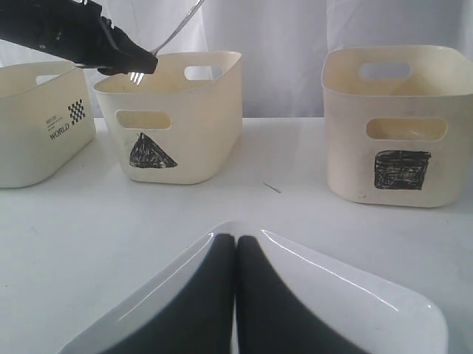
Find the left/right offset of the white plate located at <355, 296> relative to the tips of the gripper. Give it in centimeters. right 11.4
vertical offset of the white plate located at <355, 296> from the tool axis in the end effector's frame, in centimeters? down 16.6
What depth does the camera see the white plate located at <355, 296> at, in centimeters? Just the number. 34.3
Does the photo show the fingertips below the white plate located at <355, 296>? no
